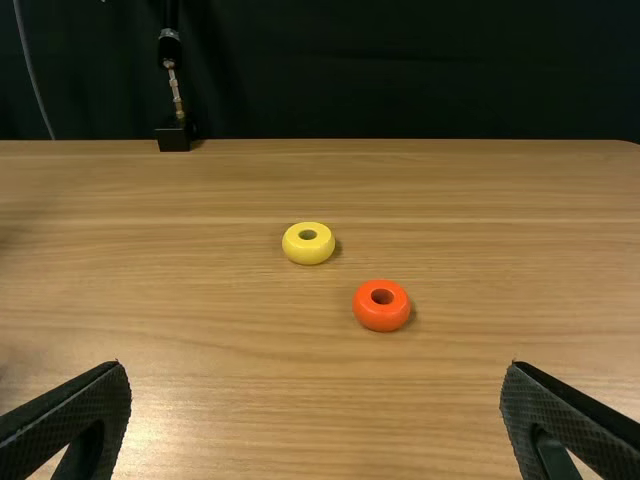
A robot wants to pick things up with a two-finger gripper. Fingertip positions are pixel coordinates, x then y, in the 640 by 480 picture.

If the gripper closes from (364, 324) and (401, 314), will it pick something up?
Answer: No

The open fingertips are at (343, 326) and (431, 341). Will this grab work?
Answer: No

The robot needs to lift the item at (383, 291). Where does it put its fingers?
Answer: [[339, 306], [422, 319]]

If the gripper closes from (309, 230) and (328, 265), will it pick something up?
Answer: Yes

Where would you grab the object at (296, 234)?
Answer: [[271, 250], [344, 248]]

